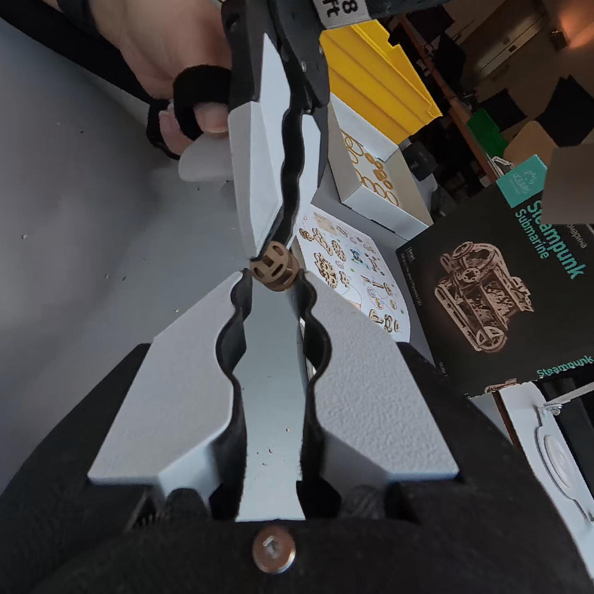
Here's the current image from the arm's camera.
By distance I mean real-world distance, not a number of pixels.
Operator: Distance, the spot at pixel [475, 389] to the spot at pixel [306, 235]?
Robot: My estimate is 224 mm.
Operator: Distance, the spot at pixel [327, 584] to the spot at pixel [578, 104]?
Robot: My estimate is 2309 mm.
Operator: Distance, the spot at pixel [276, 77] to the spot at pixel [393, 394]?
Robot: My estimate is 155 mm.
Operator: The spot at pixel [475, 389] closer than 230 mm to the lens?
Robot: no
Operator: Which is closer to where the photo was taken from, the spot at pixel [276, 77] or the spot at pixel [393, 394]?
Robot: The spot at pixel [393, 394] is nearer the lens.
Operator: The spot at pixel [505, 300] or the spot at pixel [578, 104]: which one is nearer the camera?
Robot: The spot at pixel [505, 300], I think.
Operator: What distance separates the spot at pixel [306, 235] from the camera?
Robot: It's roughly 321 mm from the lens.
